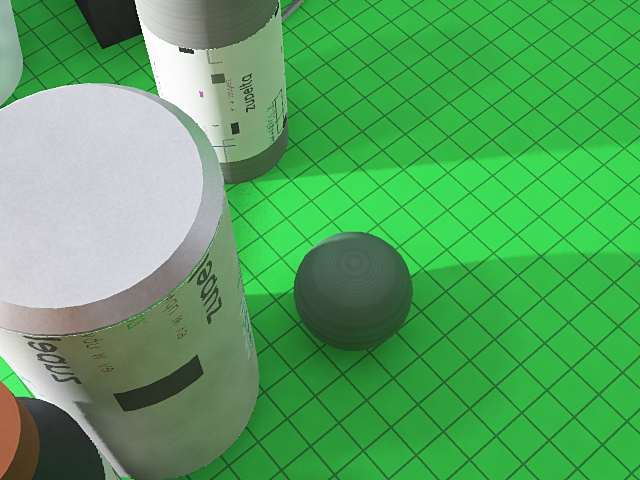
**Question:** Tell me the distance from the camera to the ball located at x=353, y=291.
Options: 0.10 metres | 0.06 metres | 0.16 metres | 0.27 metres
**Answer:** 0.27 metres

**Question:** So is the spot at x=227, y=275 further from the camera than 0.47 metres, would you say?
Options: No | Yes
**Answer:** No

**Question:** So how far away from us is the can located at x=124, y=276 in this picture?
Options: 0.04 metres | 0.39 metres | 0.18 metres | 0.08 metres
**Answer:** 0.18 metres

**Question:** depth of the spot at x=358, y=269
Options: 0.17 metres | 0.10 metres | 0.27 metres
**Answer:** 0.27 metres

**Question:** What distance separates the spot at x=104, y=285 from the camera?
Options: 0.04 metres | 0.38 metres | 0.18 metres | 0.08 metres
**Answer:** 0.18 metres

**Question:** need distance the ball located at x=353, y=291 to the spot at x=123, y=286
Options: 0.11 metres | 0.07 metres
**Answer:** 0.11 metres

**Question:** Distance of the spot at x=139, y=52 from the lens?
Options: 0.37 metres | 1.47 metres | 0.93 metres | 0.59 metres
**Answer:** 0.37 metres

